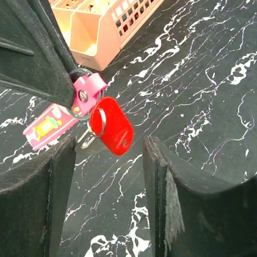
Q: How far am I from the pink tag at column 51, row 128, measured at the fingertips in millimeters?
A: 43 millimeters
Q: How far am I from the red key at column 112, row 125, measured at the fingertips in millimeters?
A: 13 millimeters
